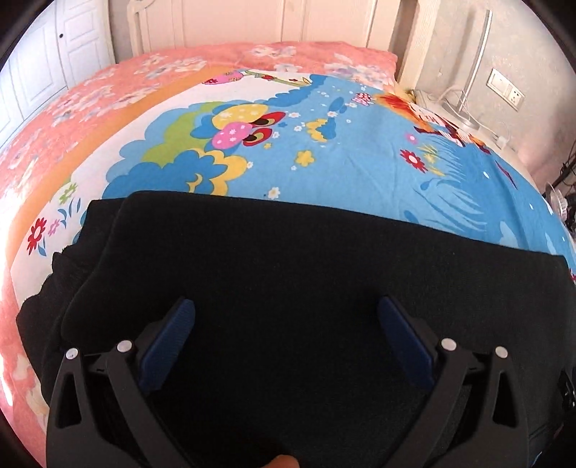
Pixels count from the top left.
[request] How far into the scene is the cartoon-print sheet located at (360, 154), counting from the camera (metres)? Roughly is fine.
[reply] 0.21
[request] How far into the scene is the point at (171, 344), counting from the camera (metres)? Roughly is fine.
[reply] 0.08
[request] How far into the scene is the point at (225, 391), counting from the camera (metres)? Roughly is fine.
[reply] 0.08
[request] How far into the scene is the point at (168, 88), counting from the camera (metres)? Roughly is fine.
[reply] 0.34
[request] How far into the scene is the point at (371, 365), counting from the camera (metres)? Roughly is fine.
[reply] 0.09
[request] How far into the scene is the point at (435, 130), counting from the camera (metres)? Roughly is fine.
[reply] 0.28
